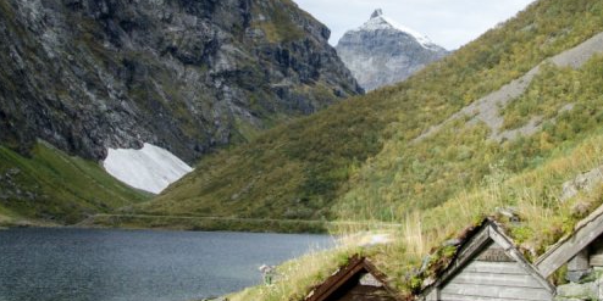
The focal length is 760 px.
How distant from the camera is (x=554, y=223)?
15.0 metres

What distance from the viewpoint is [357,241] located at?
21.5 meters

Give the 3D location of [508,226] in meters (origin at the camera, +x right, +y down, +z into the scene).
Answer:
(4.51, 1.65, 16.33)

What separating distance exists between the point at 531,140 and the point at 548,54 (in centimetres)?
2033

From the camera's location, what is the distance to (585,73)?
189 feet

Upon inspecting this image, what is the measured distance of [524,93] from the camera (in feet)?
208

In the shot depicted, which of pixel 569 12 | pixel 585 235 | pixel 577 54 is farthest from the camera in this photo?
pixel 569 12

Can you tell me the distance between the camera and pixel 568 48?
67.4 meters

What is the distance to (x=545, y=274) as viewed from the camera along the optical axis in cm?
1442

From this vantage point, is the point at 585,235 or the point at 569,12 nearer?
the point at 585,235

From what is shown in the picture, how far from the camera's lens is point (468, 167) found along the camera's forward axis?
5726 cm

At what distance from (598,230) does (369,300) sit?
311 inches

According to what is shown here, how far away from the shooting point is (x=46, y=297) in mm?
78950

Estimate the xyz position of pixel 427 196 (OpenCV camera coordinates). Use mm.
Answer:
(9689, 3557, 57454)

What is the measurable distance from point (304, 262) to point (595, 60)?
4327 centimetres

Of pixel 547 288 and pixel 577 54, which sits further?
pixel 577 54

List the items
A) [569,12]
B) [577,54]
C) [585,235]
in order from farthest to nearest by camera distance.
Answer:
[569,12] → [577,54] → [585,235]

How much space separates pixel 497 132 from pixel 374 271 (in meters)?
42.9

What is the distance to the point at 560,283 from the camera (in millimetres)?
14314

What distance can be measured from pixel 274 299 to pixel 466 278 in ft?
26.0

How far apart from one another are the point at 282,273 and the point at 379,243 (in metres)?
5.91

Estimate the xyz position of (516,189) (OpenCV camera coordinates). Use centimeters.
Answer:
(553, 101, 1922)
